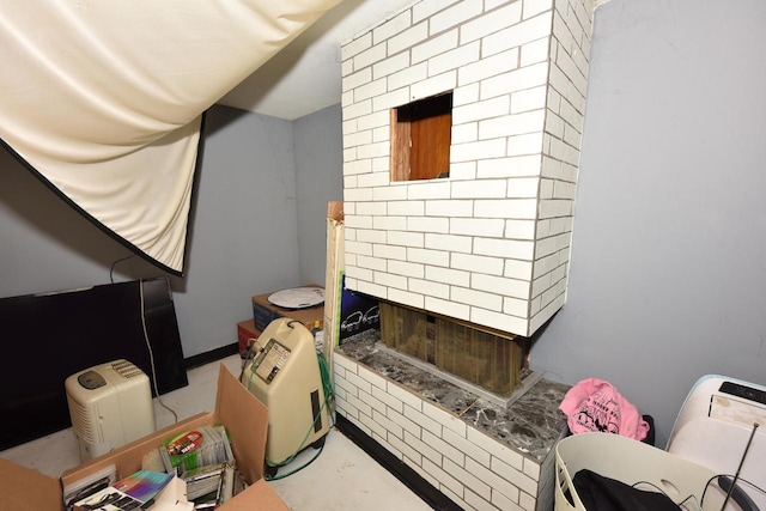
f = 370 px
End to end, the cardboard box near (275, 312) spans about 0.44 m.
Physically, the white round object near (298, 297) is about 0.37 m in length.
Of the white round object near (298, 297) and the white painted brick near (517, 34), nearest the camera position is the white painted brick.
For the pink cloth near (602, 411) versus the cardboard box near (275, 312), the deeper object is the cardboard box.
